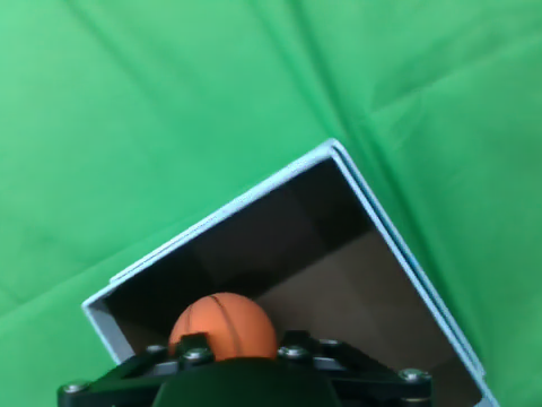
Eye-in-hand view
Input: For this image, determine the depth of the spot at (446, 169).
Output: 30.5 cm.
Input: Based on this photo, what's the distance between the spot at (59, 98) and the spot at (337, 96)?
Output: 17.4 cm.
Input: The spot at (501, 221) is how far from the camera?
Output: 30.5 cm.
